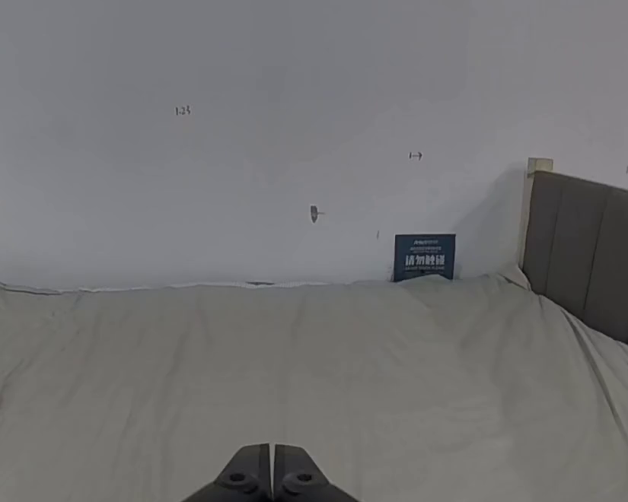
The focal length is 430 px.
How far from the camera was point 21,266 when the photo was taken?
113.9cm

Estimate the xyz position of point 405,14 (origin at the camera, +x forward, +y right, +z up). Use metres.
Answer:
(1.030, 0.251, 0.626)

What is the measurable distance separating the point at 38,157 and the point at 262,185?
668mm

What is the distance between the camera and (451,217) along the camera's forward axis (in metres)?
1.181

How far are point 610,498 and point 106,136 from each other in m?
1.297

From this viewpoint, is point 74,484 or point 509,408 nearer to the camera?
point 74,484

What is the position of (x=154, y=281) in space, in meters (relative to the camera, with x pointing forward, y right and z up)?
(1.176, -0.456, -0.087)

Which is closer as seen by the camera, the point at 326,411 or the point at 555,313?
the point at 326,411

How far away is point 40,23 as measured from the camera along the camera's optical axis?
959 millimetres

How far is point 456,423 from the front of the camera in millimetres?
545

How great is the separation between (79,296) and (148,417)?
1.959ft

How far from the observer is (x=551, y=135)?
3.720 ft

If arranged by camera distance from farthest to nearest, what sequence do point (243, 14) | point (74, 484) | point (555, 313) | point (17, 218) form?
point (17, 218) → point (243, 14) → point (555, 313) → point (74, 484)

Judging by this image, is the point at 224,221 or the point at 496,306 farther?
the point at 224,221

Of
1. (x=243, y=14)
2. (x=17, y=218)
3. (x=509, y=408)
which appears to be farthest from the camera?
(x=17, y=218)

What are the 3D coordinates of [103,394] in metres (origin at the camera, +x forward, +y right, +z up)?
(0.599, -0.328, -0.225)

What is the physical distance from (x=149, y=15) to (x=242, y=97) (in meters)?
0.348

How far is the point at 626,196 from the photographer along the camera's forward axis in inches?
27.36

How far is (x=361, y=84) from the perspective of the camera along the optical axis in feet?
3.532

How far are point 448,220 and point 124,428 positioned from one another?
3.199 ft

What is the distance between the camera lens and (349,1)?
3.326ft

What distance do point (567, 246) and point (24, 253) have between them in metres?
1.483

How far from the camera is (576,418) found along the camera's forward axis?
0.518 meters
